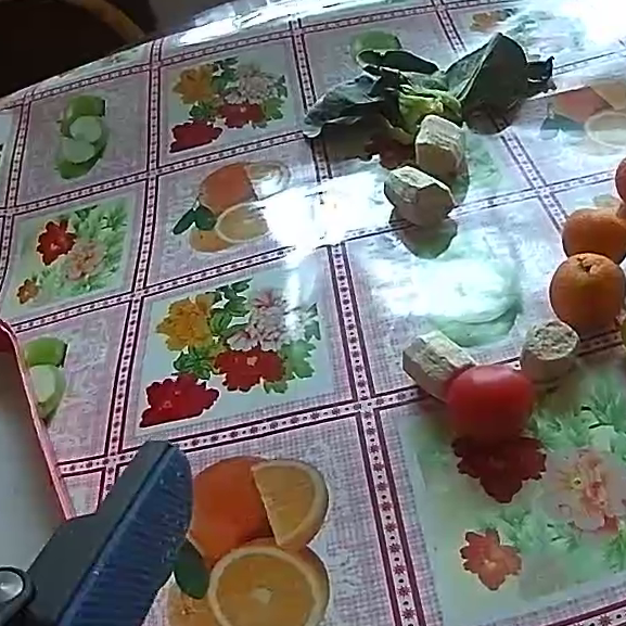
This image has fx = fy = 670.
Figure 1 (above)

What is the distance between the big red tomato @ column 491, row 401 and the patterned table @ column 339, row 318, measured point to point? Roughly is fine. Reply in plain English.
The Euclidean distance from the big red tomato @ column 491, row 401 to the patterned table @ column 339, row 318 measures 11 cm.
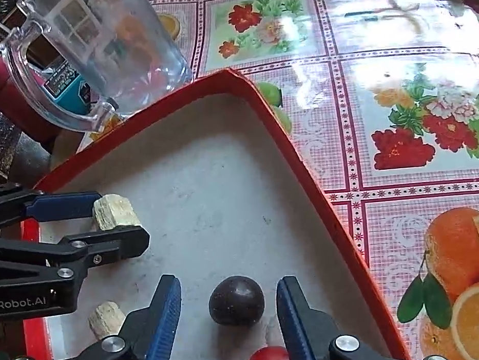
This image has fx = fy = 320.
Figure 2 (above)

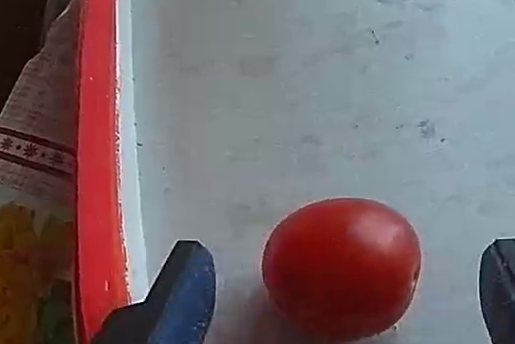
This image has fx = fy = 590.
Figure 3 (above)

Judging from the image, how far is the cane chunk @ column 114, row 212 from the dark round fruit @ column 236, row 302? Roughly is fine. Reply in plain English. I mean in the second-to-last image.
The cane chunk @ column 114, row 212 and the dark round fruit @ column 236, row 302 sit about 10 cm from each other.
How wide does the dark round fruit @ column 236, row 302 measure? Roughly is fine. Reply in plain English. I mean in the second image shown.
The dark round fruit @ column 236, row 302 measures 3 cm across.
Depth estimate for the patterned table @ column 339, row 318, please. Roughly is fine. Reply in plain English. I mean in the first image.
The depth of the patterned table @ column 339, row 318 is 34 cm.
